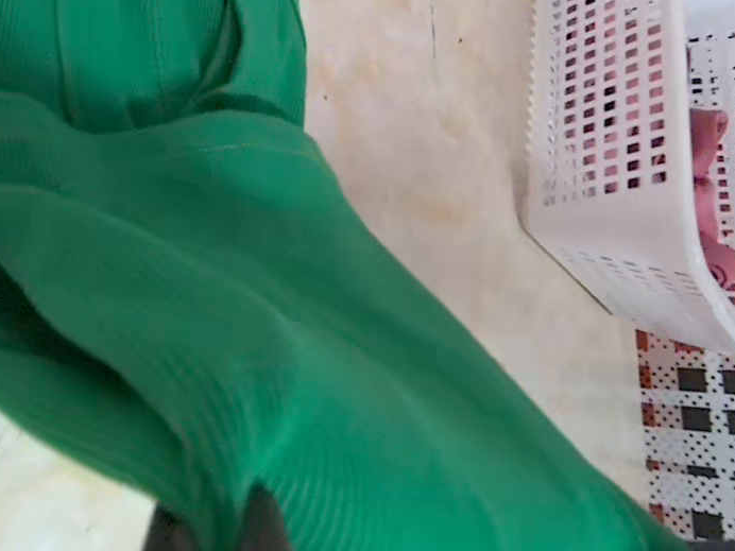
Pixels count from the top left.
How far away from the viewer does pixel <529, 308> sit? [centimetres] 51.5cm
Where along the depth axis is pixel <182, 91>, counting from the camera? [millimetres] 242mm
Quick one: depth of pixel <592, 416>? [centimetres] 59.5cm
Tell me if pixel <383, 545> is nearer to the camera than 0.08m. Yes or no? no
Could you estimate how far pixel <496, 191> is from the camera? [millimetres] 489mm
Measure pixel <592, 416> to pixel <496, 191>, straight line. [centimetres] 19.2cm
